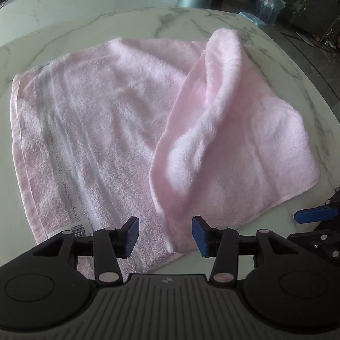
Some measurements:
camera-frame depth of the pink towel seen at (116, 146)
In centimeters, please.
21 cm
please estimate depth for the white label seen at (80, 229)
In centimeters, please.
17 cm
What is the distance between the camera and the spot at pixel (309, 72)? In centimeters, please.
131 cm
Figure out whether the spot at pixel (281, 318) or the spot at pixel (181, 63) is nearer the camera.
the spot at pixel (281, 318)
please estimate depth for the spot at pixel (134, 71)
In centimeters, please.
25 cm
